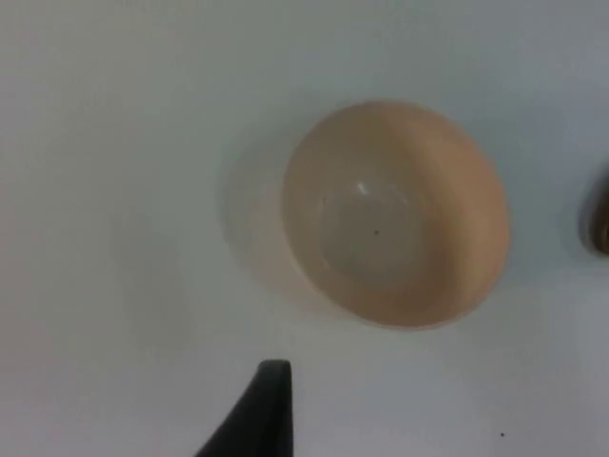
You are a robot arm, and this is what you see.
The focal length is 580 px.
Estimate how far from the lens pixel (179, 164) is. 401 millimeters
From the camera, how far is pixel (429, 250)? 421 millimeters
If you measured from the camera, would pixel (92, 434) or pixel (383, 61) be closer? pixel (92, 434)
Compared with pixel (155, 378), is pixel (588, 292) farther from the camera? yes
